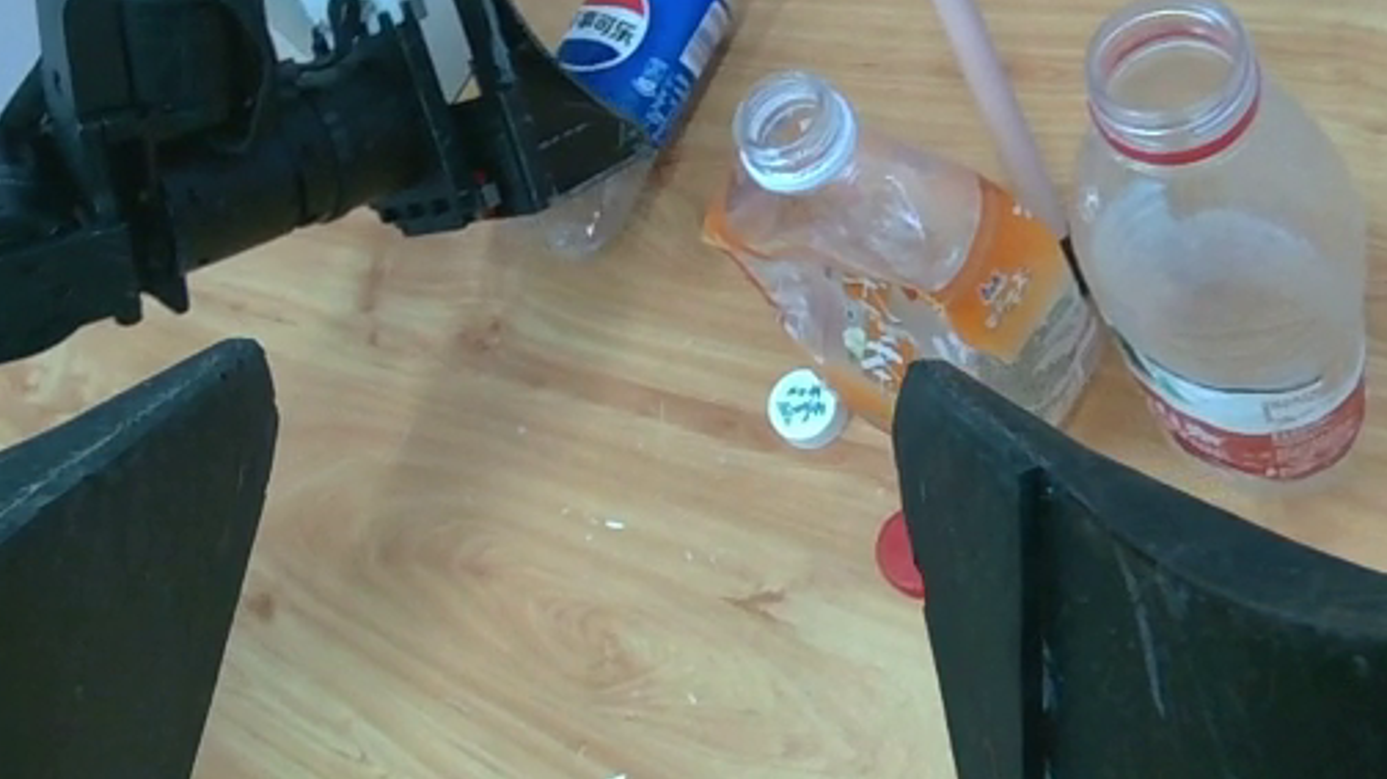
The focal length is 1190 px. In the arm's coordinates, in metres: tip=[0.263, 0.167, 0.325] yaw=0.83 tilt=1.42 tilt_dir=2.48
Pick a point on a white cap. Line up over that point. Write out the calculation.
White cap: at (804, 400)
Spot straight below the gripper: (1076, 697)
Offset right in the image ≈ -0.081 m
Offset up in the image ≈ 0.115 m
Image right, in the arm's axes = (cos(yaw), sin(yaw)) = (cos(0.83), sin(0.83)) = (0.675, 0.738)
Image up, in the arm's axes = (-sin(yaw), cos(yaw)) = (-0.738, 0.675)
Move = offset right · image right + offset up · image up = -0.081 · (0.675, 0.738) + 0.115 · (-0.738, 0.675) = (-0.140, 0.018) m
New position = tip + move = (0.263, 0.167) + (-0.140, 0.018) = (0.123, 0.185) m
Distance to move = √((-0.140)² + 0.018²) = 0.141 m
Lined up before the move (within 0.02 m)? 0.141 ≥ 0.02, so no
